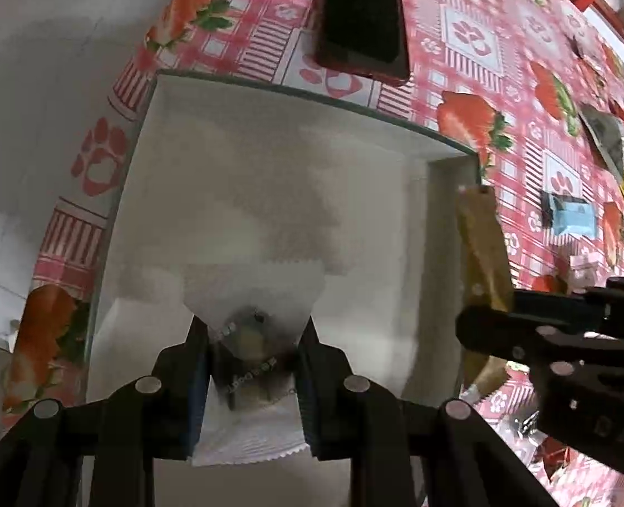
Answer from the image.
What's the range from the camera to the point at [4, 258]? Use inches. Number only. 22.6
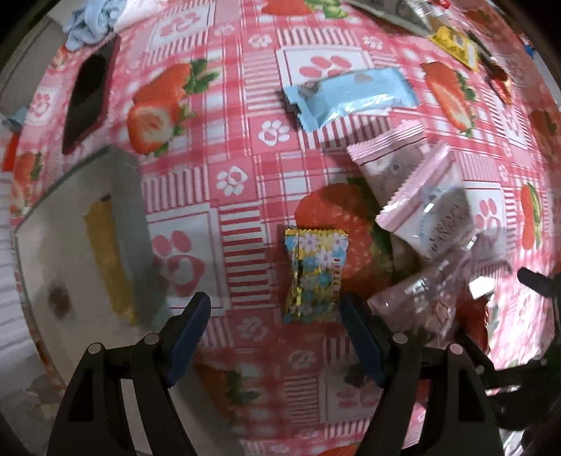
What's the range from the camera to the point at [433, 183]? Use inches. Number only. 3.2
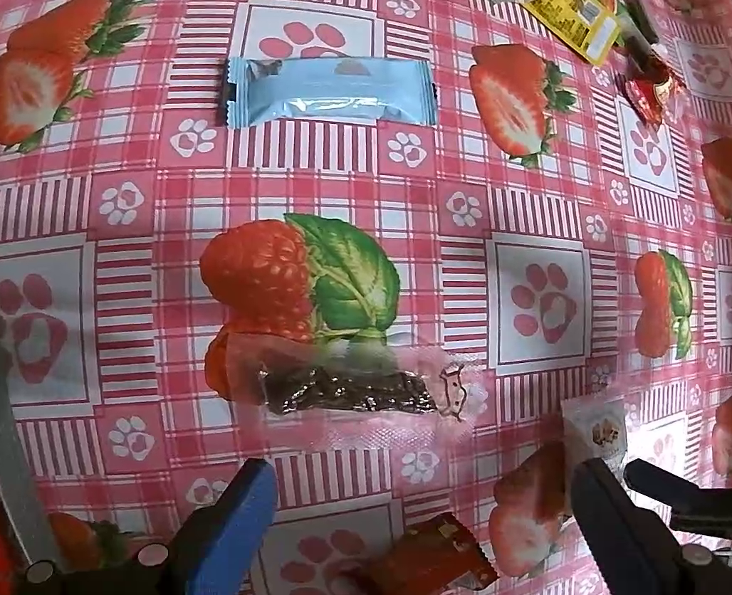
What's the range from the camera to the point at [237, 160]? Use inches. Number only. 6.8
